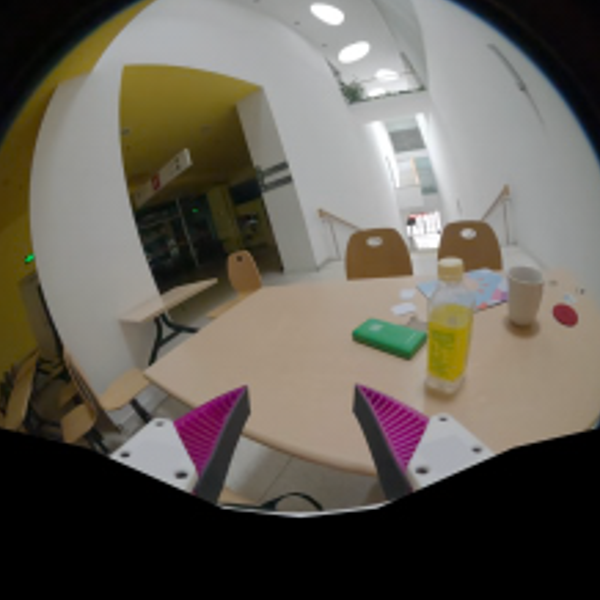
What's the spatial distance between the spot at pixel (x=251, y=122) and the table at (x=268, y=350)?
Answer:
154.9 inches
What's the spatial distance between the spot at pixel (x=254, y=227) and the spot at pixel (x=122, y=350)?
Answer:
272.4 inches
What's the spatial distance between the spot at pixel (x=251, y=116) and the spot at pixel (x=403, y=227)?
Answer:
210.0 inches
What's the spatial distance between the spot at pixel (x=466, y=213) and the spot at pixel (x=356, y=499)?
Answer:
258.7 inches
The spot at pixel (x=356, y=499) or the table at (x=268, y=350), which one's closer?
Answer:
the table at (x=268, y=350)
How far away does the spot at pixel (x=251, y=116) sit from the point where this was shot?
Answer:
116.6 inches
